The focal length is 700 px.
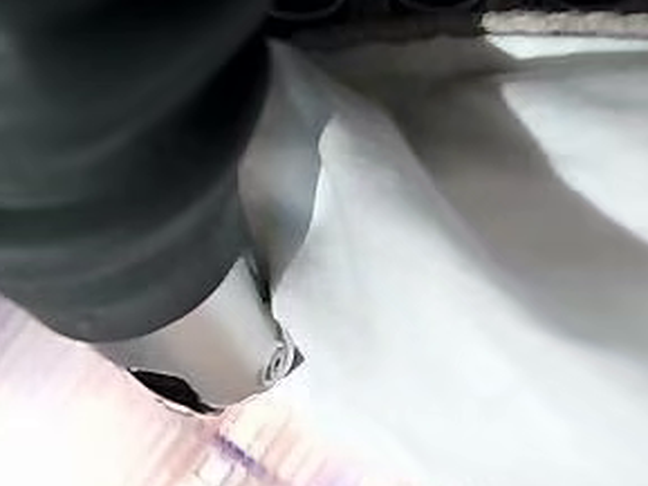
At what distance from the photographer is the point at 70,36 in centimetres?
12.4

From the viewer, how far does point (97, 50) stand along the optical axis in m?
0.129

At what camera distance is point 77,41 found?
0.126 meters

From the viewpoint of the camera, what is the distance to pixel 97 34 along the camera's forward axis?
12.7 cm
